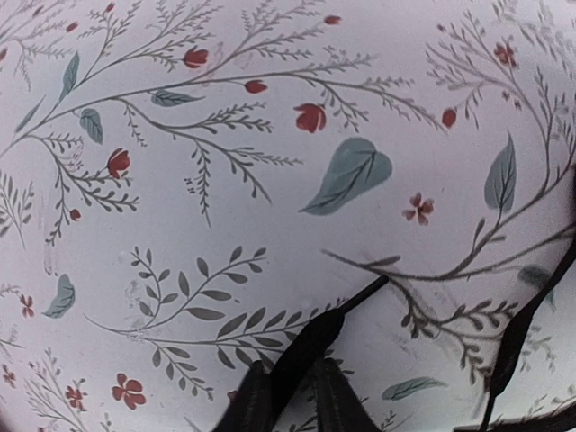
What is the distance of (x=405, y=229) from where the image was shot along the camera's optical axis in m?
0.098

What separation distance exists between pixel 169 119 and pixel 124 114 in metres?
0.023

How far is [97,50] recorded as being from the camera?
118 mm

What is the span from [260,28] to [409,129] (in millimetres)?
72

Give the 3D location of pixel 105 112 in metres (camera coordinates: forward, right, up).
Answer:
(0.112, -0.080, 0.045)

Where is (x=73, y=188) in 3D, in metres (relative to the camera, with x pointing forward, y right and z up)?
(0.110, -0.093, 0.011)

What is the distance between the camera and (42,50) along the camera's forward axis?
0.404 ft

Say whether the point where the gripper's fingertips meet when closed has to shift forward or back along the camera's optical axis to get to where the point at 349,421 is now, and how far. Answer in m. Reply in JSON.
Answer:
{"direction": "back", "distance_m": 0.035}

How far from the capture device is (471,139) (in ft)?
0.324

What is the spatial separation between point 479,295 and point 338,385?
0.060 m

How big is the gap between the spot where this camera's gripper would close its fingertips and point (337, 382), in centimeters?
2.1

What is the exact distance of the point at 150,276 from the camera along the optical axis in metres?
0.103

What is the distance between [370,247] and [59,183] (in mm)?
133

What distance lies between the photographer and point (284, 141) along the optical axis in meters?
0.104

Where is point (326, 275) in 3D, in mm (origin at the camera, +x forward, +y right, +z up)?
(98, 12, -20)

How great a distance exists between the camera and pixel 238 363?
97 mm

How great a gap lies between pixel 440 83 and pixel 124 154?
0.128 m

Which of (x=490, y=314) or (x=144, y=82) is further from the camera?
(x=144, y=82)

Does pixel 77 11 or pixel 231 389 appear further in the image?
pixel 77 11

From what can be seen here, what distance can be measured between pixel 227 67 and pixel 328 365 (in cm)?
11.3

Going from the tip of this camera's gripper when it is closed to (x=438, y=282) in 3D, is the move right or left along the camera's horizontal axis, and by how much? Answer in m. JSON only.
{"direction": "right", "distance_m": 0.050}

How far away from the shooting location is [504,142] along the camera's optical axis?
9.8 centimetres

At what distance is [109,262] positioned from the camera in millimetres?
105

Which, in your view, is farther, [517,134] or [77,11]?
[77,11]

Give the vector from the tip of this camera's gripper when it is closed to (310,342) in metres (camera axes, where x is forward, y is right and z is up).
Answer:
(0.000, 0.006, 0.011)
